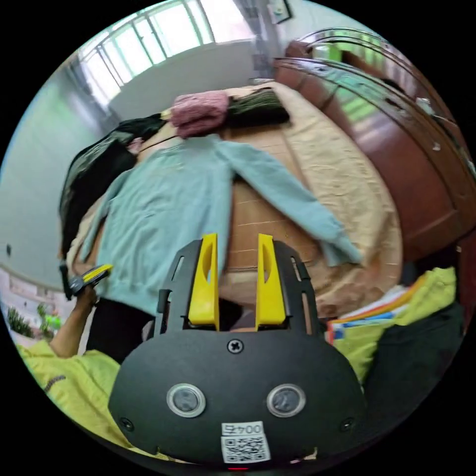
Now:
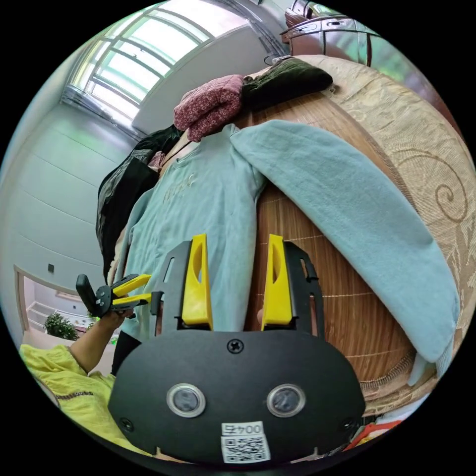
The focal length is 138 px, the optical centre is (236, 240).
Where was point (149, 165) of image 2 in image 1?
[128, 148]
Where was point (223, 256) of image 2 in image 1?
[210, 211]
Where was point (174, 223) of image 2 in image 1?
[166, 194]
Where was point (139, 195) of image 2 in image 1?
[117, 174]
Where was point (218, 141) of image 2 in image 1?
[203, 144]
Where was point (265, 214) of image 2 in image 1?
[235, 191]
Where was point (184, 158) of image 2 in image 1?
[169, 149]
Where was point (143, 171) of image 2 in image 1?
[121, 153]
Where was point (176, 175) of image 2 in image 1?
[161, 161]
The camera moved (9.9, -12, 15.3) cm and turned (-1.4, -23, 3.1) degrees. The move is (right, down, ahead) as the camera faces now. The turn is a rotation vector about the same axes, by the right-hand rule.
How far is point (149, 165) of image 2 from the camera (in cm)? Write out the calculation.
Match in image 1: (128, 148)
Lens distortion: too large to triangulate
Estimated depth: about 72.2 cm
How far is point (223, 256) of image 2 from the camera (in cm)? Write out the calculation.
Match in image 1: (210, 211)
Lens distortion: small
With the camera's turn undone = (210, 211) rotated by (1.4, 23, -3.1) degrees = (264, 207)
Disparity in y = 207 - 256 = -49 px
Pixels from centre = 207 - 240 = -33 px
Depth = (focal length * move down - pixels from centre * move ahead) / disparity = (138 * (-12) - (-33) * 15.3) / (-49) = (-1656 - (-504.9)) / (-49) = -1151.1 / (-49) = 23.5 cm
